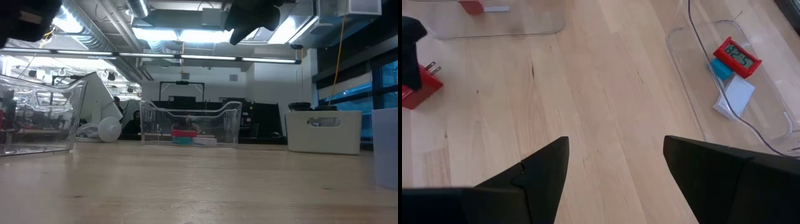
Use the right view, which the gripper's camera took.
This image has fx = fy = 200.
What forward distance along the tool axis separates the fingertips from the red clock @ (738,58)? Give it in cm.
22.6 cm.
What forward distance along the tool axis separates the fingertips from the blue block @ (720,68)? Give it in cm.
23.4 cm.
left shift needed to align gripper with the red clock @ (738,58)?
Nope.
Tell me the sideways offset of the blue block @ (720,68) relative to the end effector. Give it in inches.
7.2 in right.
